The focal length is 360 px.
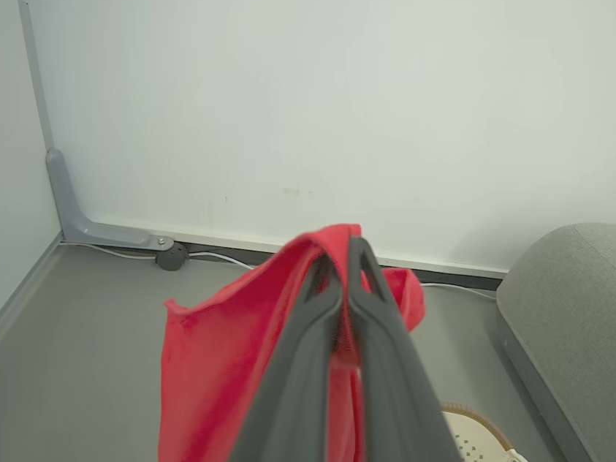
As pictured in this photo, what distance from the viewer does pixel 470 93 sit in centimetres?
59.0

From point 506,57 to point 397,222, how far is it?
1.170 ft

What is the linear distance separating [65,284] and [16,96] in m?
0.305

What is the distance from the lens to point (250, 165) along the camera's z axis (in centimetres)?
67.1

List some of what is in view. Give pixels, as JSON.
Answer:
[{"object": "red fabric", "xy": [215, 371]}]

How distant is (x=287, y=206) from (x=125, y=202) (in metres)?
0.307

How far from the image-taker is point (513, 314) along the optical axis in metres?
0.643

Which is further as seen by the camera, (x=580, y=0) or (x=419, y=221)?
(x=419, y=221)

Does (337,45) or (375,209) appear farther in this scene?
(375,209)

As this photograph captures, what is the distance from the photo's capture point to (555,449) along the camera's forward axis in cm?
57.2

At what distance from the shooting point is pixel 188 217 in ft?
2.405

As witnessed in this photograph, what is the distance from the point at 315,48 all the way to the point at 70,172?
1.558 feet

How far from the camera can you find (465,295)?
859 mm

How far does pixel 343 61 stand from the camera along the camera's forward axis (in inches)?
22.16

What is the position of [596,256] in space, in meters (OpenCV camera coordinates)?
(0.457, 0.041, 0.529)

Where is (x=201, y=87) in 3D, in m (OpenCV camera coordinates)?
(-0.168, -0.228, 0.576)

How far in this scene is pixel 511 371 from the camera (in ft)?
2.274

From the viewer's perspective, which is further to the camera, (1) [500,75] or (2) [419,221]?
(2) [419,221]
